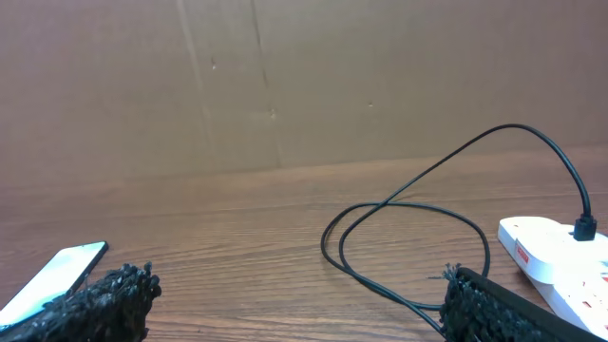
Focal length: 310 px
To line up with the gripper, the power strip at (562, 262) should be shifted sideways, as seen in the image, to the left.
To line up with the gripper, the connector at (585, 224) must be moved to the left in this image.
